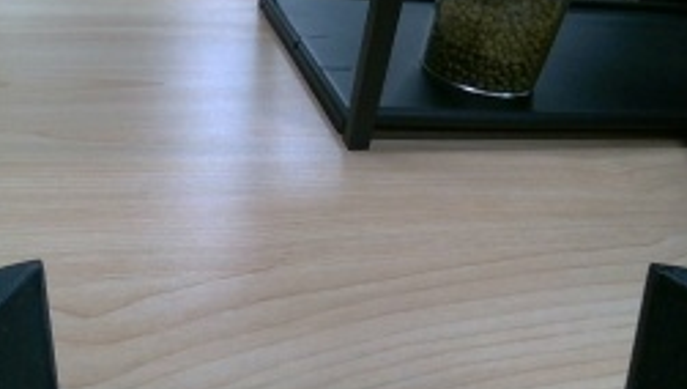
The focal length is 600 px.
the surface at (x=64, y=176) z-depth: 22 cm
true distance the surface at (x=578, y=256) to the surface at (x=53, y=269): 18 cm
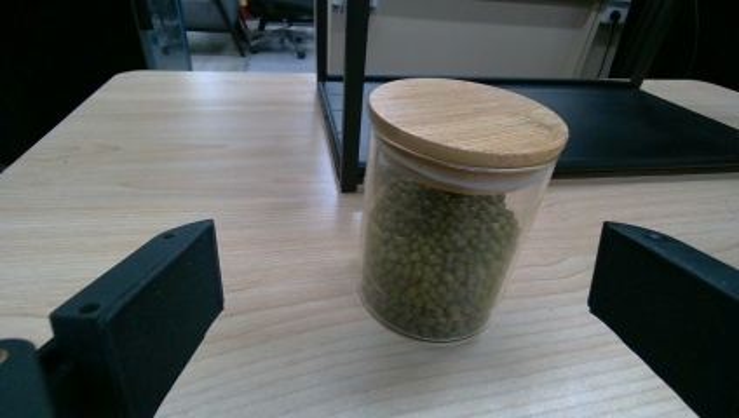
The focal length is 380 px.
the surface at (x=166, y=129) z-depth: 29 cm
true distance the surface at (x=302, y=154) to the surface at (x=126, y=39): 107 cm
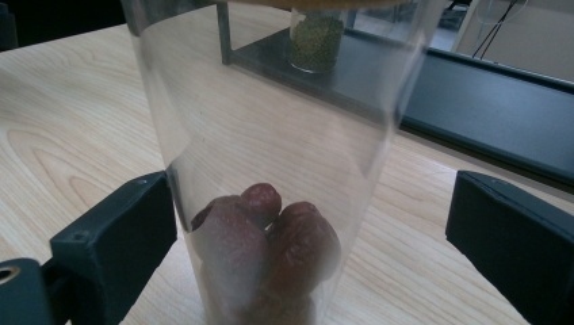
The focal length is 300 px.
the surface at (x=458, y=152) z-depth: 25 cm
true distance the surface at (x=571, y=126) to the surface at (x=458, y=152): 13 cm
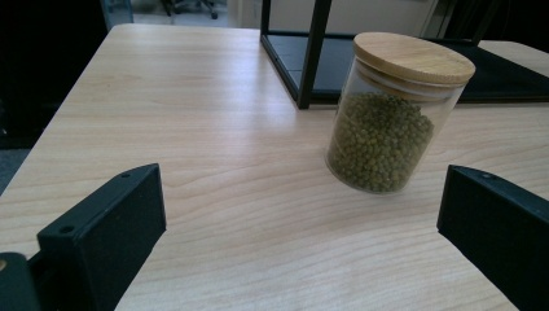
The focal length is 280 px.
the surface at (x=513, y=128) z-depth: 29 cm
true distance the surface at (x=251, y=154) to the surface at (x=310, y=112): 9 cm
